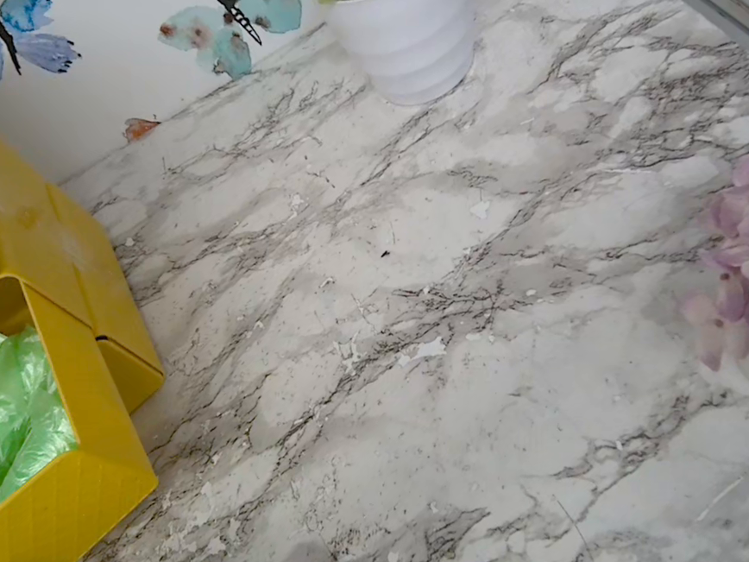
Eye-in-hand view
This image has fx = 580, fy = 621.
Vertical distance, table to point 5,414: 113 mm
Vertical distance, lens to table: 338 mm
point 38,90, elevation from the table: 90 mm
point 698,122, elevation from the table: 0 mm
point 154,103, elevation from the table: 19 mm
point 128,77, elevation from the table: 55 mm
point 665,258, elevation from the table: 0 mm
